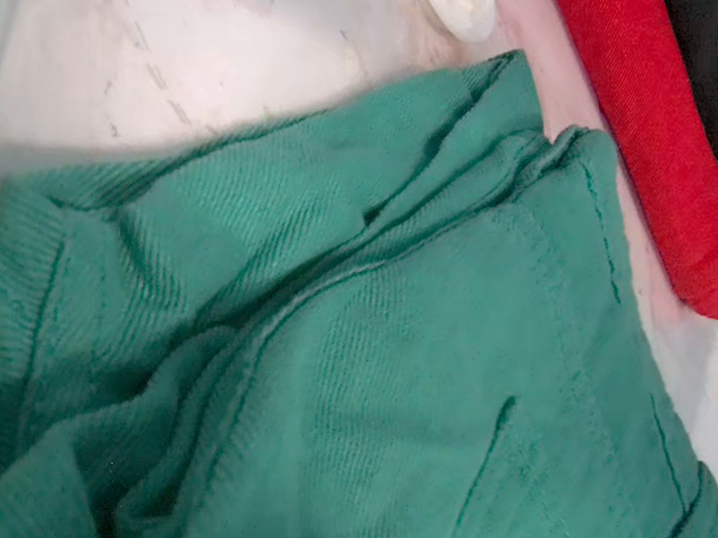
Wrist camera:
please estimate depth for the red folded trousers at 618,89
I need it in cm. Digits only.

35.1

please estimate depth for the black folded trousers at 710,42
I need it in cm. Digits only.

34.9

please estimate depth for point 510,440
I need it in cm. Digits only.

18.6

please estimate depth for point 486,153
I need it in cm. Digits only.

22.9

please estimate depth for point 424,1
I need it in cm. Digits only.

24.1

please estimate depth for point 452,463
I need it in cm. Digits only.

16.0

